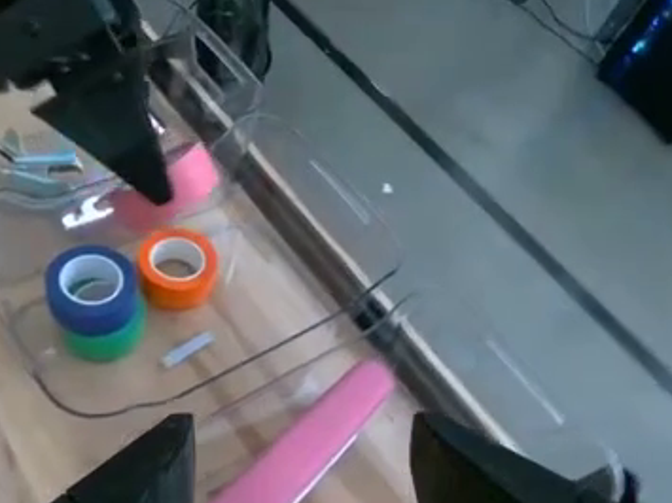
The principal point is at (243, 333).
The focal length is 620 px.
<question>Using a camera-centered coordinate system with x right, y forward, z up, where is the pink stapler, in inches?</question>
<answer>(0.1, 13.5, -3.7)</answer>
